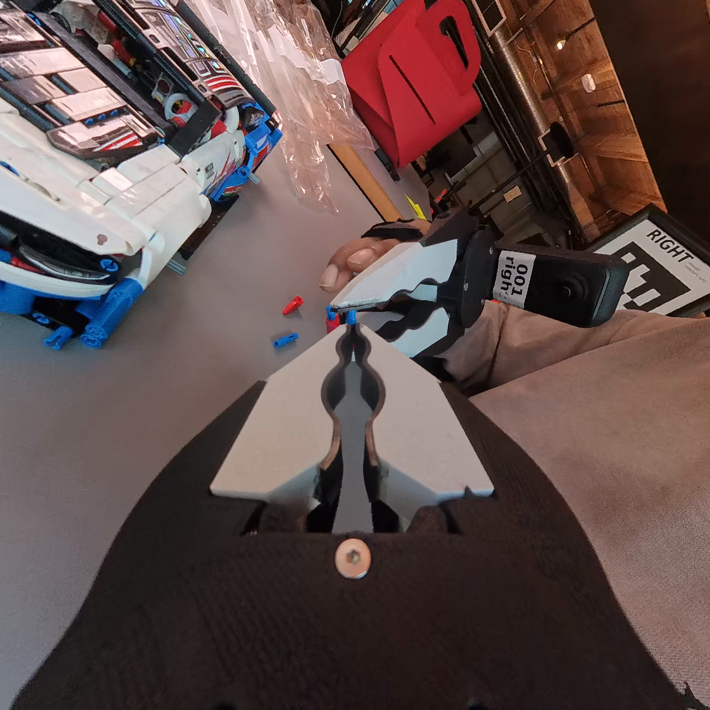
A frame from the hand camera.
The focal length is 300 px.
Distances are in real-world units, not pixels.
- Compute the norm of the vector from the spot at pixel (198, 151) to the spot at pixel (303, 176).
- 22.2 centimeters.
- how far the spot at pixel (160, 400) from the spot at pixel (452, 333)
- 19.2 centimeters.
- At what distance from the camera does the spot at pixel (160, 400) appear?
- 13.3 centimeters.
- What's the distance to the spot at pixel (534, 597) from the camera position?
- 4.6 centimeters.
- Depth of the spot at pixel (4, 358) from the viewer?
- 10.2 centimeters.
